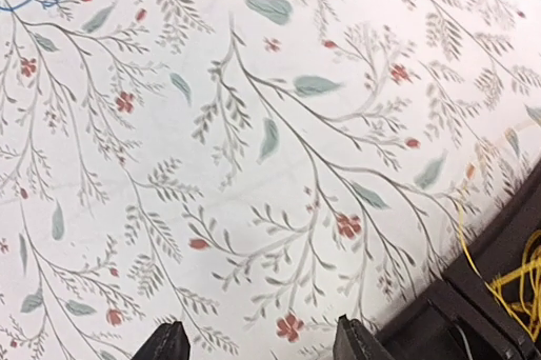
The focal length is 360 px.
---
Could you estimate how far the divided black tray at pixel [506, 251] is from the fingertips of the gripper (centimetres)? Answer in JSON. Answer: {"value_cm": 17.0}
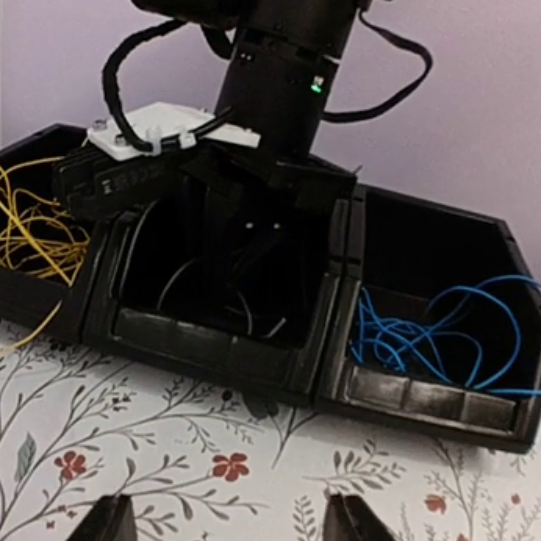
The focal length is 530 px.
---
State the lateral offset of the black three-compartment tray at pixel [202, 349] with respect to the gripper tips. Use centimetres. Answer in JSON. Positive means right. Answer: {"right_cm": -1.4}
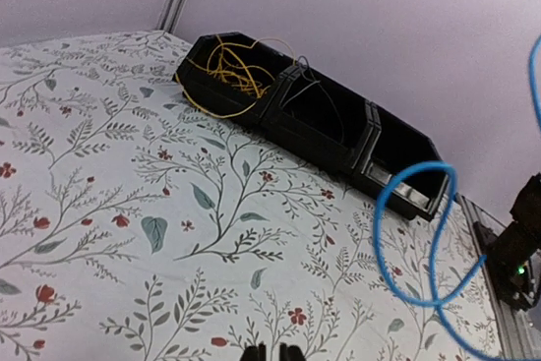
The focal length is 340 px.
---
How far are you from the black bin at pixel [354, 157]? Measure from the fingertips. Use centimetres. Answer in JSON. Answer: {"value_cm": 31.6}
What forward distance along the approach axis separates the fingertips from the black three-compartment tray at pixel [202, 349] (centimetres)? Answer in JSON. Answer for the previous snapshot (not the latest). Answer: {"value_cm": 15.3}
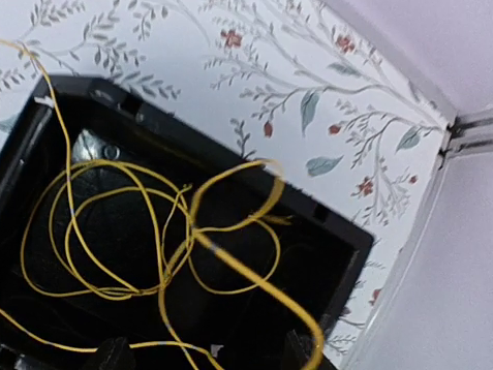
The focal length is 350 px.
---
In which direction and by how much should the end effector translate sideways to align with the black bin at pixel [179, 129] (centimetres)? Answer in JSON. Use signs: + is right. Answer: {"right_cm": -1.0}
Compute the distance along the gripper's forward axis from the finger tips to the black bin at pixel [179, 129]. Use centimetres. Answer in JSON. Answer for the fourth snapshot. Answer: {"value_cm": 7.2}
